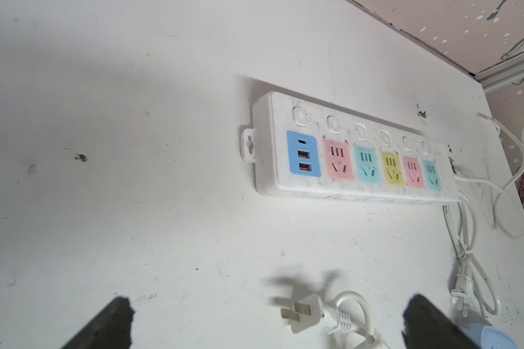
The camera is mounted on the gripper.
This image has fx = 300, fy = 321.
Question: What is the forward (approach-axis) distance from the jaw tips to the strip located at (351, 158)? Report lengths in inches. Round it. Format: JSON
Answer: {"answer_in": 7}

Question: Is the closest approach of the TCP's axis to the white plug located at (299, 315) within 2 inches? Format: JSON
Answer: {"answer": false}

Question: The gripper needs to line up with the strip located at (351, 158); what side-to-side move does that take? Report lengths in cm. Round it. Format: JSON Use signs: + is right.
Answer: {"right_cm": 8}

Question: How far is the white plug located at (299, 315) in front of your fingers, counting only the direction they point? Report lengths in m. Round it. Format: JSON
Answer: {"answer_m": 0.08}

